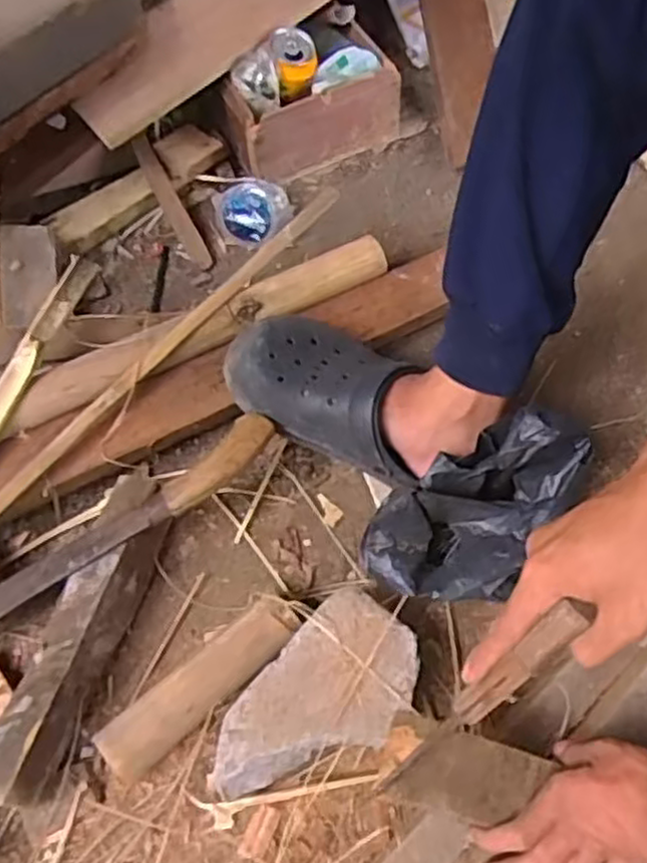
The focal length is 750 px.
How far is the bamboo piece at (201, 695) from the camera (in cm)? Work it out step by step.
Edges: (108, 766), (288, 605)
Actual size ≈ 20.5 cm
Apparent size = sqrt((288 - 108)^2 + (766 - 605)^2) = 241 px
Depth = focal length * actual size / apparent size = 750 * 20.5 / 241 = 63.8 cm
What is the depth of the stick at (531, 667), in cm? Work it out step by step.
Edges: (460, 723), (588, 604)
Actual size ≈ 10.2 cm
Apparent size = sqrt((588 - 460)^2 + (723 - 604)^2) = 175 px
Depth = focal length * actual size / apparent size = 750 * 10.2 / 175 = 43.7 cm
